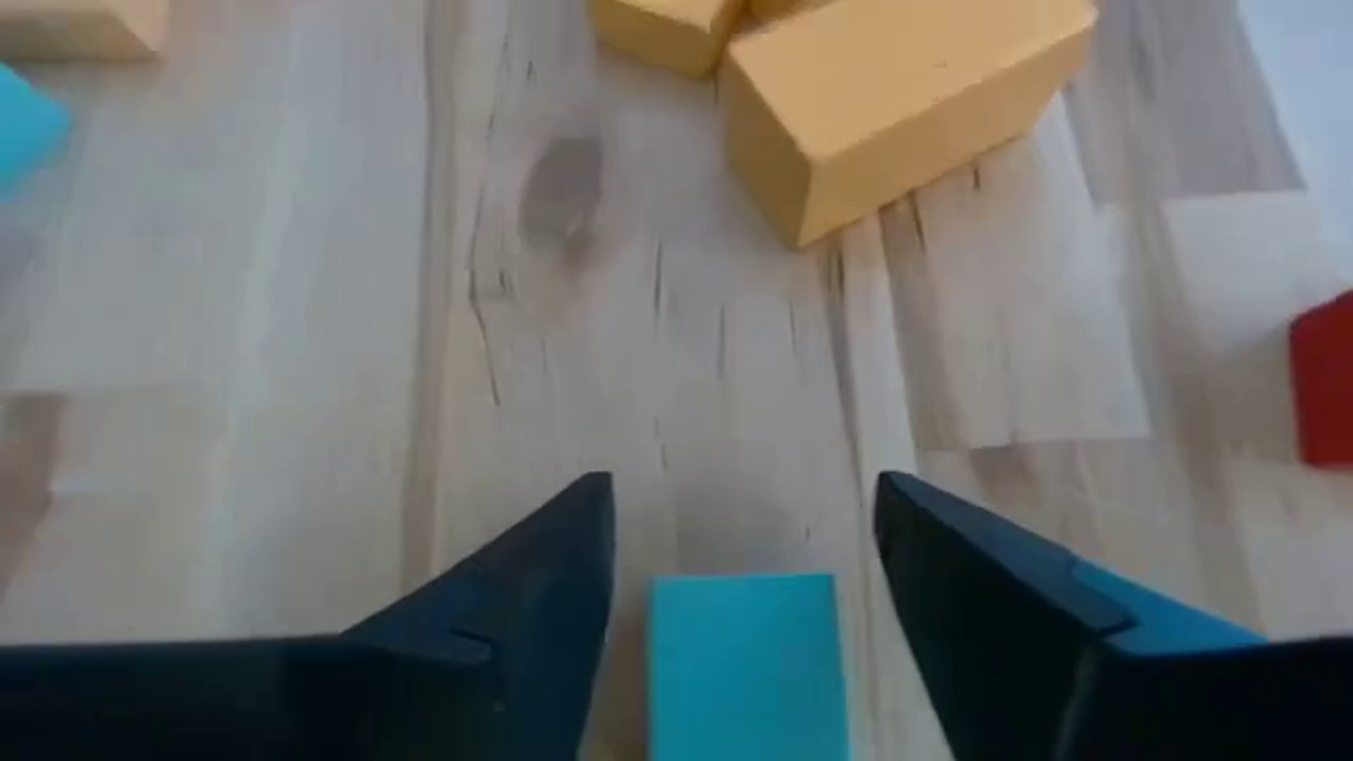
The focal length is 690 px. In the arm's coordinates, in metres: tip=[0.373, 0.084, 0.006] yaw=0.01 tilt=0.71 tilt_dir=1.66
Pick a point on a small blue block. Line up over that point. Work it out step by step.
Small blue block: pixel (738, 666)
Spot straight below the gripper: (757, 515)
Gap right in the picture: about -0.004 m
Gap up in the picture: about -0.024 m
Picture right, in the arm's axes = (cos(yaw), sin(yaw)) = (cos(0.01), sin(0.01)) = (1.000, 0.010)
Picture up, in the arm's axes = (-sin(yaw), cos(yaw)) = (-0.010, 1.000)
Move = gap right * picture right + gap up * picture up = -0.004 * (1.000, 0.010) + (-0.024) * (-0.010, 1.000) = (-0.004, -0.024) m
Target = tip + move = (0.373, 0.084) + (-0.004, -0.024) = (0.369, 0.060) m
Length of the move = sqrt((-0.004)^2 + (-0.024)^2) = 0.024 m
Lined up before the move (within 0.02 m)? 0.024 >= 0.02, so no
